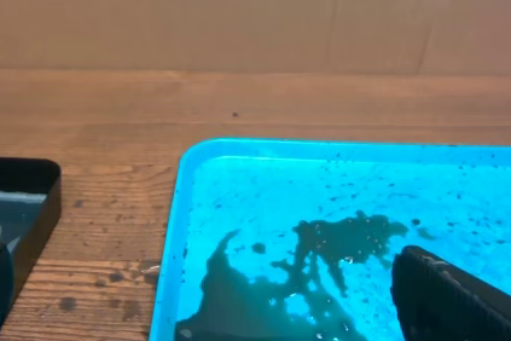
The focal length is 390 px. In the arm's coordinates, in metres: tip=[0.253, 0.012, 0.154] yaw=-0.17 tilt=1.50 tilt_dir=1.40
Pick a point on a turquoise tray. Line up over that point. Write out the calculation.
Turquoise tray: pixel (443, 207)
Spot straight below the gripper: below the image
Gap right in the image ≈ 0.217 m
Gap up in the image ≈ 0.197 m
Image right, in the arm's axes = (cos(yaw), sin(yaw)) = (cos(-0.17), sin(-0.17)) = (0.986, -0.169)
Image up, in the arm's axes = (-sin(yaw), cos(yaw)) = (0.169, 0.986)
Move = gap right * image right + gap up * image up = 0.217 * (0.986, -0.169) + 0.197 * (0.169, 0.986) = (0.247, 0.158) m
Target = tip + move = (0.253, 0.012) + (0.247, 0.158) = (0.500, 0.170) m
Distance to move = sqrt(0.247^2 + 0.158^2) = 0.293 m
Already lined up (within 0.02 m)? 0.293 >= 0.02, so no
